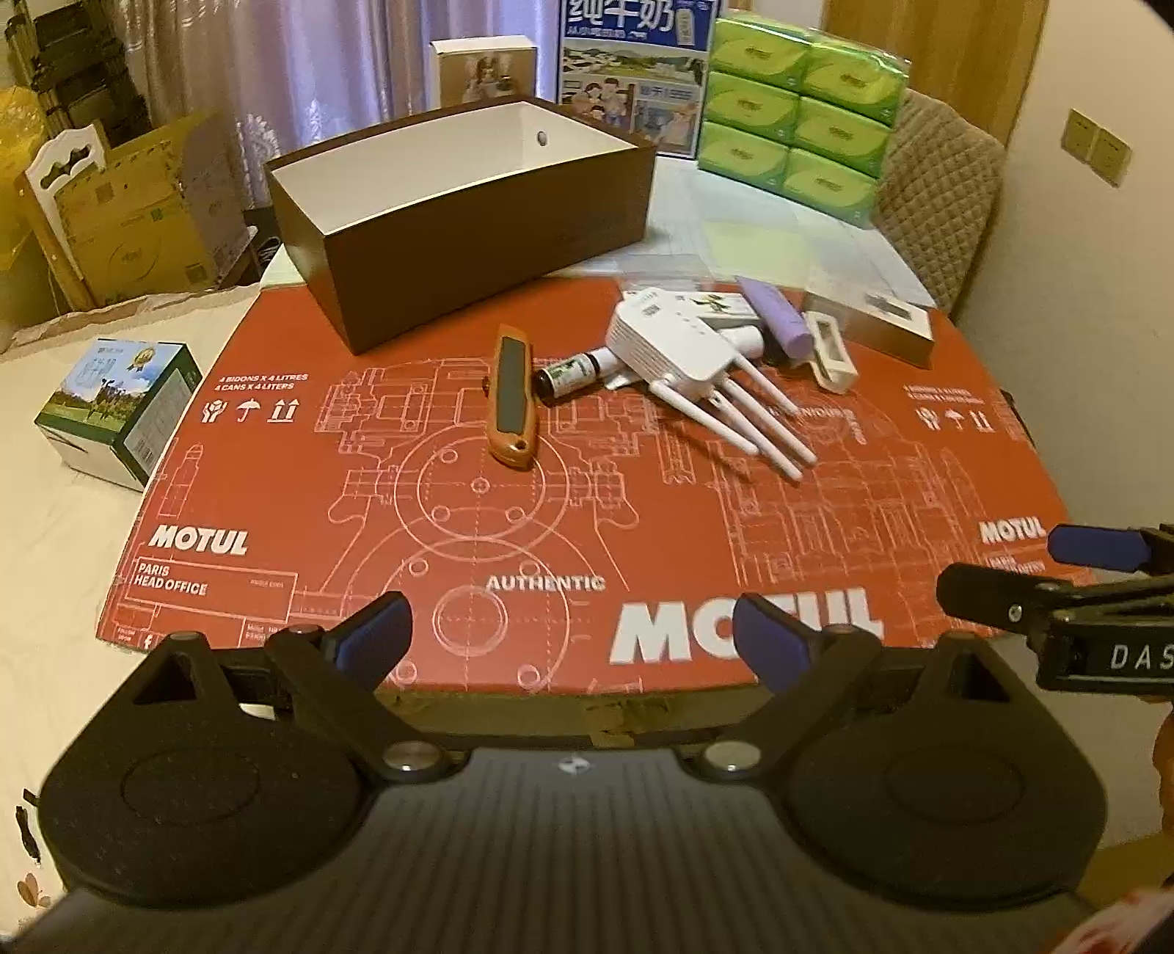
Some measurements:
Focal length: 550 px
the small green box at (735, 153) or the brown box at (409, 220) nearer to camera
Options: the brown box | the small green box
the brown box
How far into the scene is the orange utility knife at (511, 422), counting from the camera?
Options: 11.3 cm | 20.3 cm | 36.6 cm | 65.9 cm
36.6 cm
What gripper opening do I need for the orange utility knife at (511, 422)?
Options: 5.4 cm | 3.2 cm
3.2 cm
